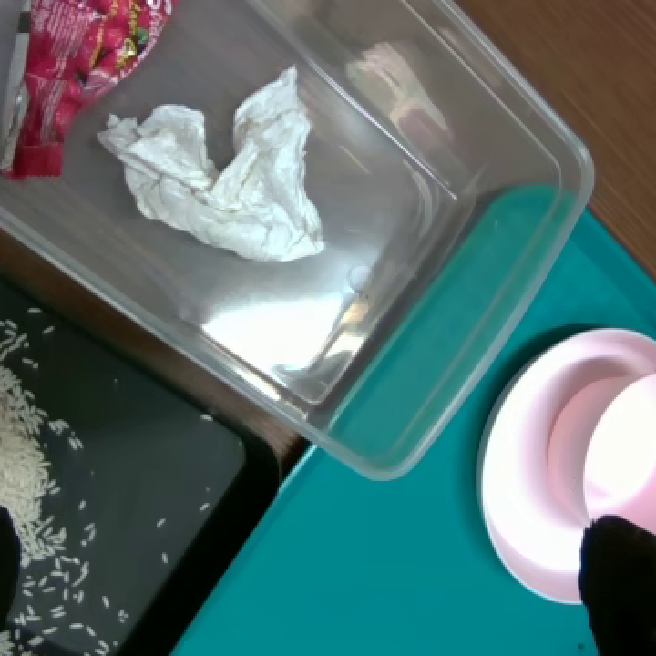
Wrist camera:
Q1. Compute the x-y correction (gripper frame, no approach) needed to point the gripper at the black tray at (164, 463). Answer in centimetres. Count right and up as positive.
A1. (-7.7, -13.9)

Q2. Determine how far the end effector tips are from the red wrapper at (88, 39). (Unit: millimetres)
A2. 269

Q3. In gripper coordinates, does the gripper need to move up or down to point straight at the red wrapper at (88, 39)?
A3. up

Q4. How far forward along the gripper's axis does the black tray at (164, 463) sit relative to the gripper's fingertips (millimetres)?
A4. 191

